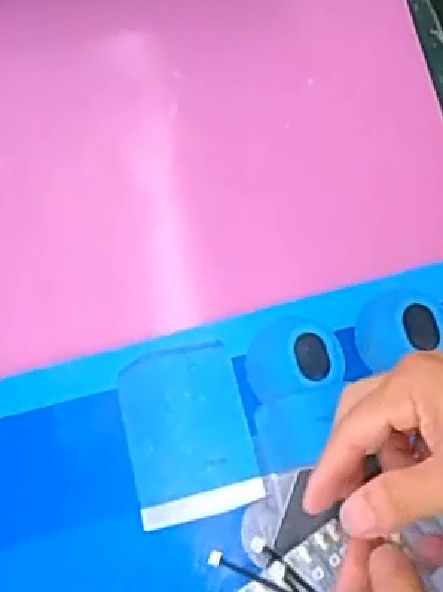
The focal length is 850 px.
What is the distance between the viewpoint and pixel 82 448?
49.6 centimetres

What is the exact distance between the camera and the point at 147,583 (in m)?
0.473

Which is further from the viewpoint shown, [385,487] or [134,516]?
[134,516]

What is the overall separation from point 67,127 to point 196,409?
0.688 ft

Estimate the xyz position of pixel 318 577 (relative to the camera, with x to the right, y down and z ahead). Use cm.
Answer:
(5.0, 14.2, 44.7)

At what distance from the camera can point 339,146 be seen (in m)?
0.558

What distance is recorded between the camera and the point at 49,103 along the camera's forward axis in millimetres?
564

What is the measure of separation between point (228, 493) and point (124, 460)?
0.201 ft

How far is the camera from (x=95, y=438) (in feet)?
1.628

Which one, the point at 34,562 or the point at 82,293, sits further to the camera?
the point at 82,293

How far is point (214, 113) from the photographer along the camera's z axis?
574 millimetres

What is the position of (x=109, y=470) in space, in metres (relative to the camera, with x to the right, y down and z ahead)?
(-0.063, 0.097, 0.491)

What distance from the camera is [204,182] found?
0.567 metres

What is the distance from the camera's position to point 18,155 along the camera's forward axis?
559 millimetres

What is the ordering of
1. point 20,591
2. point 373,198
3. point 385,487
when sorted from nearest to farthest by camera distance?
1. point 385,487
2. point 20,591
3. point 373,198

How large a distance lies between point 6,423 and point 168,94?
0.238 meters

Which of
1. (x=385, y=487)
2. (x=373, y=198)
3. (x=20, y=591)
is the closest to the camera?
(x=385, y=487)

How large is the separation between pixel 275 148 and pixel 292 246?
0.231 feet

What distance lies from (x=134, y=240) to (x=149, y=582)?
8.27 inches

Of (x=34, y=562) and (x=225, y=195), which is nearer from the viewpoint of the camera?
(x=34, y=562)

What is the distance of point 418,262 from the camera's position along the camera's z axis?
52.6cm

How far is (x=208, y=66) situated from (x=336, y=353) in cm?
22.2

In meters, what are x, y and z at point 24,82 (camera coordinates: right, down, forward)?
(-0.133, -0.144, 0.564)
